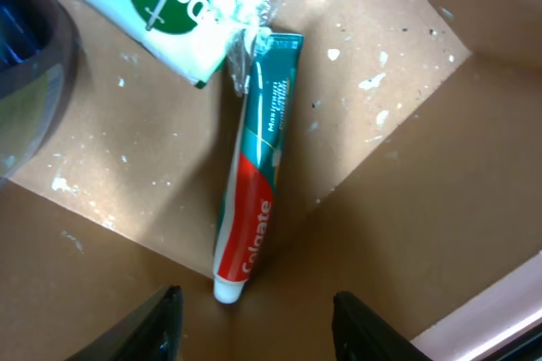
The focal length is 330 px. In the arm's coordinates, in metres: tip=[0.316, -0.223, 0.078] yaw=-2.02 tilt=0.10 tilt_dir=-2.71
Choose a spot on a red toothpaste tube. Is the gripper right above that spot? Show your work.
Red toothpaste tube: at (260, 144)
Going straight down, the gripper lands at: (243, 192)
Error right in the image ≈ 0.008 m
Error up in the image ≈ 0.023 m
Image right, in the arm's axes = (cos(yaw), sin(yaw)) = (cos(-2.02), sin(-2.02)) = (-0.434, -0.901)
Image up, in the arm's axes = (-sin(yaw), cos(yaw)) = (0.901, -0.434)
Move = error right × image right + error up × image up = 0.008 × (-0.434, -0.901) + 0.023 × (0.901, -0.434) = (0.017, -0.017) m
New position = tip + move = (0.316, -0.223) + (0.017, -0.017) = (0.333, -0.240) m
Length of the move = √(0.017² + (-0.017)²) = 0.024 m
Lined up (within 0.02 m)? 0.024 ≥ 0.02, so no
